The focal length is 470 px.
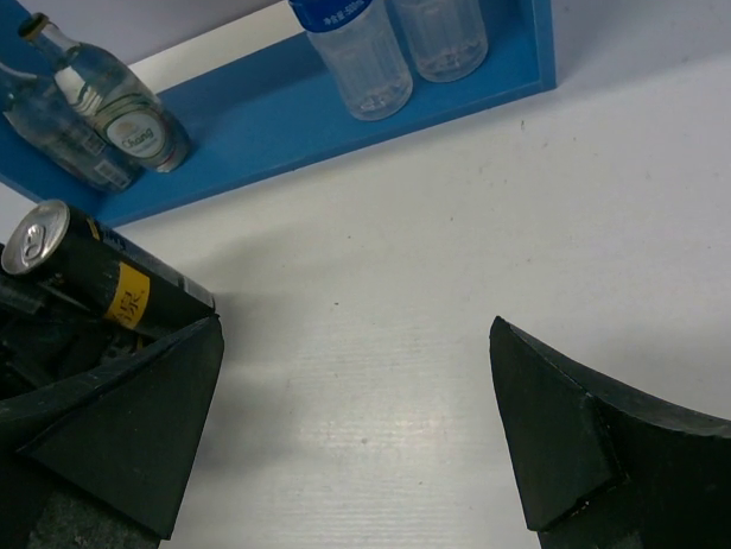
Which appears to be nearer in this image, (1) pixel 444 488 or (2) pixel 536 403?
(2) pixel 536 403

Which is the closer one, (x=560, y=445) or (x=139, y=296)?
(x=560, y=445)

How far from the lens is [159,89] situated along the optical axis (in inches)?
24.75

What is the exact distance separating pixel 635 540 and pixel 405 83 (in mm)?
388

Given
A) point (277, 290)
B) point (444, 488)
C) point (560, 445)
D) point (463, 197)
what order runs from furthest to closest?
1. point (277, 290)
2. point (463, 197)
3. point (444, 488)
4. point (560, 445)

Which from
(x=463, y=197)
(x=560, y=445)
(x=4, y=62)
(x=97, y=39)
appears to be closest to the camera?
(x=560, y=445)

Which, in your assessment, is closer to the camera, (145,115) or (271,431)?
(271,431)

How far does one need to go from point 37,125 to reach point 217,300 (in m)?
0.25

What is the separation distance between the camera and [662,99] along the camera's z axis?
332 millimetres

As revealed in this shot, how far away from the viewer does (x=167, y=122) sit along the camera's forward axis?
0.48 metres

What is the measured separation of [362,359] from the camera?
1.084ft

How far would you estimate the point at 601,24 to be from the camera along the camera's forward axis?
0.39 metres

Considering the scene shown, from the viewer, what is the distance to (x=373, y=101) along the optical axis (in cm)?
40.1

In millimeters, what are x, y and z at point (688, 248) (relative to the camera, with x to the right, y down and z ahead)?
(197, -16, 280)

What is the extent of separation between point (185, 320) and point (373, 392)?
0.16 meters

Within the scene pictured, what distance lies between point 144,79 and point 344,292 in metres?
0.52

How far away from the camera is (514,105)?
382 mm

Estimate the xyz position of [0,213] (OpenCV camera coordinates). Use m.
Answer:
(-0.505, -0.085, 0.644)

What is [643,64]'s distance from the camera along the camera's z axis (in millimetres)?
351

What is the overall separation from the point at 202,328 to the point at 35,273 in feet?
0.69

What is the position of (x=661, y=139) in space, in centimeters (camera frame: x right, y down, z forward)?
(20.6, -9.3, 31.8)

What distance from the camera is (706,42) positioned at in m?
0.34

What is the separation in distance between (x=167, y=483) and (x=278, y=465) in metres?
0.22
